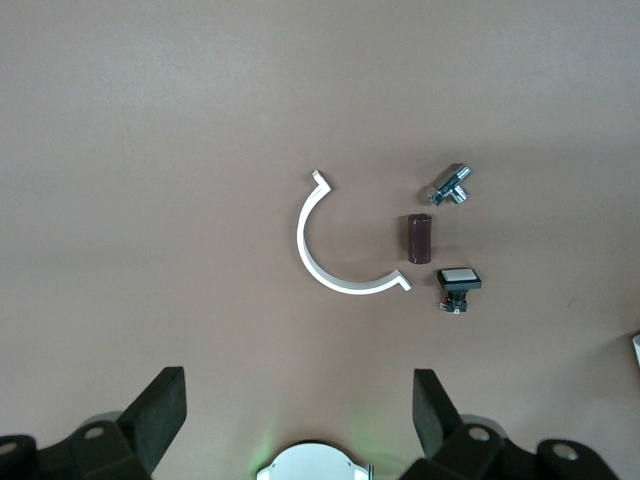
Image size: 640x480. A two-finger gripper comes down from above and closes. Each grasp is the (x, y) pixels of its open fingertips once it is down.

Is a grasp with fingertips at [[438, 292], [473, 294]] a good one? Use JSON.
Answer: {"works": true}

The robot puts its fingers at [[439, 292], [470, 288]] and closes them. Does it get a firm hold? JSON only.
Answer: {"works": true}

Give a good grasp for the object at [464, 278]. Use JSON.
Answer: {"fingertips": [[454, 316], [457, 263]]}

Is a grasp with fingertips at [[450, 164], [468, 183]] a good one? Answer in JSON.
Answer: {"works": true}

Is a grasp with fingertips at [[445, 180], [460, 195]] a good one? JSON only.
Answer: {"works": false, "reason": "too_narrow"}

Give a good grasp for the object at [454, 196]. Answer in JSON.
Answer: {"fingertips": [[438, 172], [466, 203]]}

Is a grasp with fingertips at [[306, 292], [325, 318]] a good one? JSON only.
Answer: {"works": false, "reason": "misses"}

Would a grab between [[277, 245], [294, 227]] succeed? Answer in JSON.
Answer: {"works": false, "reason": "finger_hits_object"}

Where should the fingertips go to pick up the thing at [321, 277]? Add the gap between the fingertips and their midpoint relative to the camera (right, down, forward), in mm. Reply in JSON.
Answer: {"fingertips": [[305, 273], [323, 259]], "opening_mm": 31, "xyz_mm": [-12, 30, 532]}

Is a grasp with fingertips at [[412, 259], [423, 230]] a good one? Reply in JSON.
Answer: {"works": false, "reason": "finger_hits_object"}

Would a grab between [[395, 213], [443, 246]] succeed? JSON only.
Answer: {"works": true}

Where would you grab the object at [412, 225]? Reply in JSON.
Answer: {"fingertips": [[399, 238], [435, 236]]}

